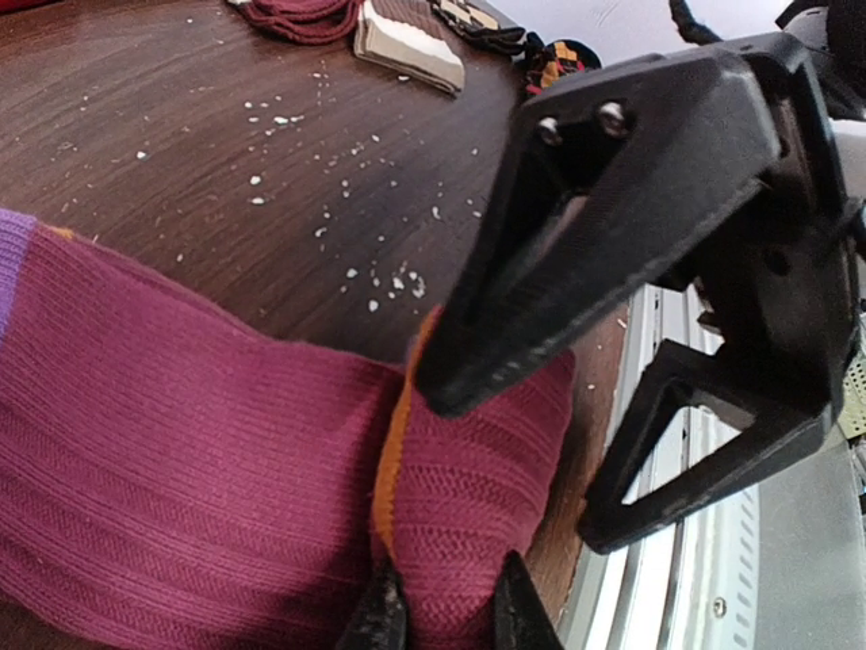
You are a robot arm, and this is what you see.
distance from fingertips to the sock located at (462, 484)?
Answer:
Approximately 2.7cm.
